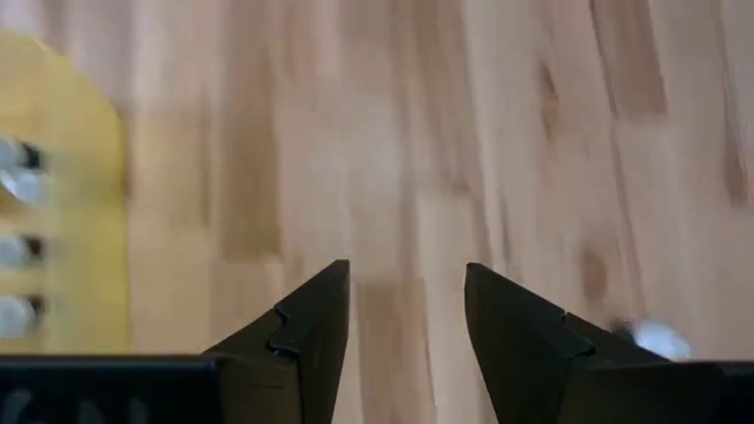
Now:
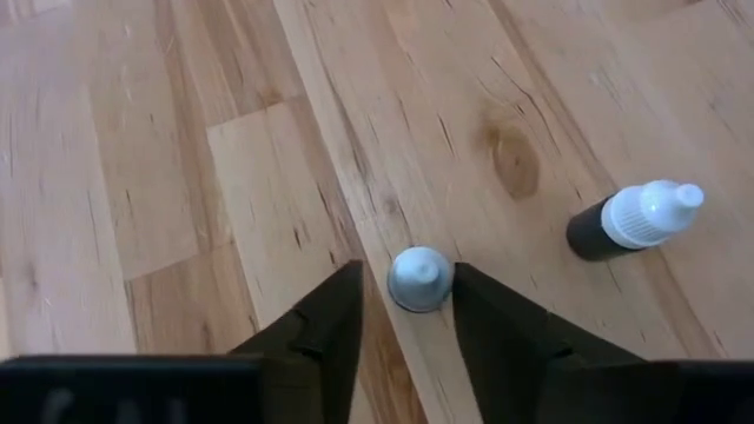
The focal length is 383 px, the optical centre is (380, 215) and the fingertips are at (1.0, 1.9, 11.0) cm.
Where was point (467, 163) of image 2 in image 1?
[568, 270]
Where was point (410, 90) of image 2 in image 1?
[548, 216]
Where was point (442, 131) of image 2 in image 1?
[560, 247]
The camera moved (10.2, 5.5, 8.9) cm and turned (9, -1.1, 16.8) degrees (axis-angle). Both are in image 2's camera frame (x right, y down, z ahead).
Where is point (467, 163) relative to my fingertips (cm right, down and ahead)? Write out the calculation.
In image 1: (568, 270)
Lens distortion: small
With the camera's turn undone = (568, 270) rotated by (-9, 1.1, -16.8) degrees = (599, 272)
Shift in x = 599 - 467 = 132 px
Pixels from centre = 599 - 380 = 219 px
Depth = (focal length * move right - pixels from centre * move ahead) / shift = (383 * 10.2 - 219 * 8.9) / 132 = (3906.6 - 1949.1) / 132 = 1957.5 / 132 = 14.8 cm
Right of the camera = (x - centre x) * depth / focal length = (467 - 380) * 14.8 / 383 = 3.4 cm
Down from the camera = (y - centre y) * depth / focal length = (163 - 215) * 14.8 / 383 = -2.0 cm
Offset = (right, down, depth) - fingertips = (3.4, -2.0, 14.8) - (1.0, 1.9, 11.0) = (2.4, -3.9, 3.8) cm
Would closing now pinch that exact spot? no
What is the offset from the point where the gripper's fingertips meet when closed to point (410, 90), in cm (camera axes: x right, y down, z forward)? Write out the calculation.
In image 1: (548, 216)
Lens distortion: small
With the camera's turn undone = (548, 216) rotated by (-9, 1.1, -16.8) degrees = (559, 225)
Shift in x = 559 - 410 = 149 px
Pixels from centre = 559 - 380 = 179 px
Depth = (focal length * move right - pixels from centre * move ahead) / shift = (383 * 10.2 - 179 * 8.9) / 149 = (3906.6 - 1593.1) / 149 = 2313.5 / 149 = 15.5 cm
Right of the camera = (x - centre x) * depth / focal length = (410 - 380) * 15.5 / 383 = 1.2 cm
Down from the camera = (y - centre y) * depth / focal length = (90 - 215) * 15.5 / 383 = -5.1 cm
Offset = (right, down, depth) - fingertips = (1.2, -5.1, 15.5) - (1.0, 1.9, 11.0) = (0.2, -7.0, 4.5) cm
Would closing now pinch that exact spot? no
